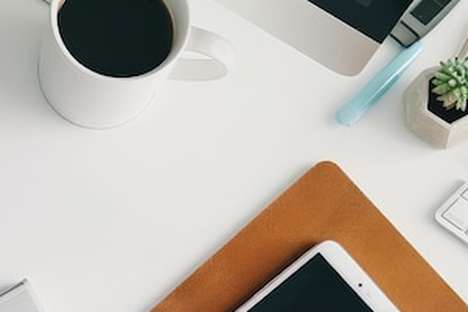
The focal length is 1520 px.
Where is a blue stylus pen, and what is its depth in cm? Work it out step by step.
Pixel: (378, 86)
Edges: (339, 123), (420, 42)
Size in the image = √((420 - 339)² + (123 - 42)²) = 115 px
Actual size ≈ 8.6 cm
Distance from the camera = focal length × actual size / size in the image = 1520 × 8.6 / 115 = 113.7 cm
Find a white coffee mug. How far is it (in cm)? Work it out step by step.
Pixel: (131, 89)
Edges: (47, 100), (187, 0)
Size in the image = √((187 - 47)² + (100 - 0)²) = 172 px
Actual size ≈ 12.0 cm
Distance from the camera = focal length × actual size / size in the image = 1520 × 12.0 / 172 = 106.0 cm
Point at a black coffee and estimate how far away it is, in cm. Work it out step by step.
Pixel: (115, 27)
Edges: (61, 8), (171, 45)
Size in the image = √((171 - 61)² + (45 - 8)²) = 116 px
Actual size ≈ 8.2 cm
Distance from the camera = focal length × actual size / size in the image = 1520 × 8.2 / 116 = 107.4 cm
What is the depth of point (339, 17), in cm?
98.0
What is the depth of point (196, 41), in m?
1.063
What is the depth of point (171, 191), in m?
1.126
